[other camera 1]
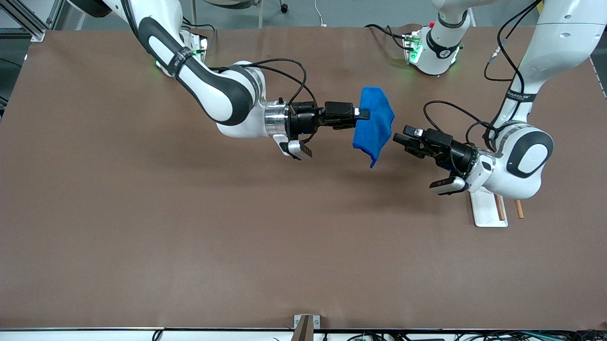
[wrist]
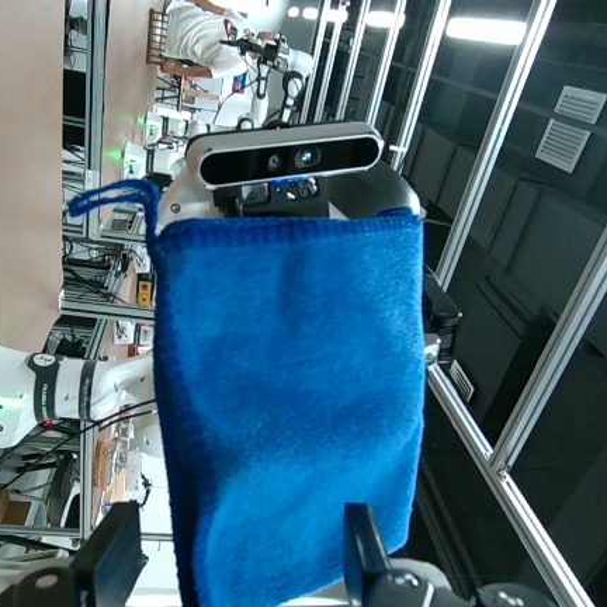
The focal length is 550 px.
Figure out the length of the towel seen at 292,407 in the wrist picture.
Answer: 12.6 centimeters
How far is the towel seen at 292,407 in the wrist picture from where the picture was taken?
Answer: 17.1 centimeters
